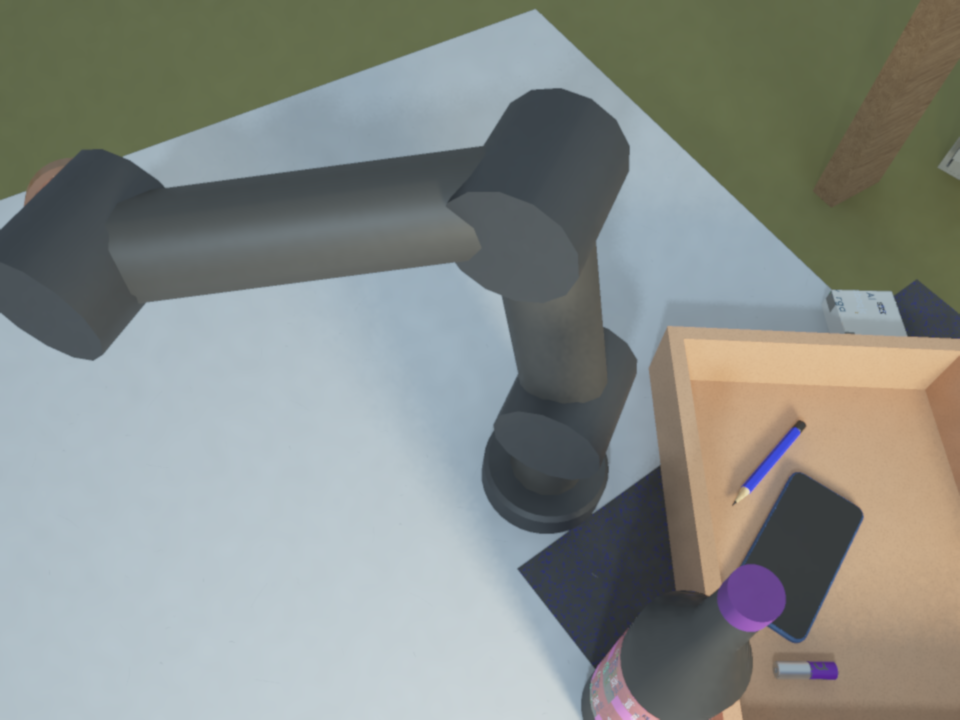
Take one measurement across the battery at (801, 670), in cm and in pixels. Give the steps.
True size ~ 5.4 cm
Opposite edges: (773, 670), (837, 670)
Apparent size = 837 - 773 = 64 px
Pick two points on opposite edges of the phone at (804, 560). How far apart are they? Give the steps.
True size ~ 7.4 cm
Opposite edges: (756, 537), (835, 576)
Apparent size = sqrt((835 - 756)**2 + (576 - 537)**2) = 88 px
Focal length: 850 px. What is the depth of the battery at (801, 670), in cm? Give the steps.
Depth = focal length * true size / apparent size = 850 * 5.4 / 64 = 71.7 cm
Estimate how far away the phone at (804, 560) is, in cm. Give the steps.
Depth = focal length * true size / apparent size = 850 * 7.4 / 88 = 71.5 cm
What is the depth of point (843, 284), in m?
2.100
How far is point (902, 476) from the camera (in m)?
0.818
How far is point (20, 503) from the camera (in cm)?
74.3
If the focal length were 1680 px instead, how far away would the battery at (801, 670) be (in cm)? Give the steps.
Depth = focal length * true size / apparent size = 1680 * 5.4 / 64 = 141.8 cm
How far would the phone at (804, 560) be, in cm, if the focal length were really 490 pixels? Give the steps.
Depth = focal length * true size / apparent size = 490 * 7.4 / 88 = 41.2 cm
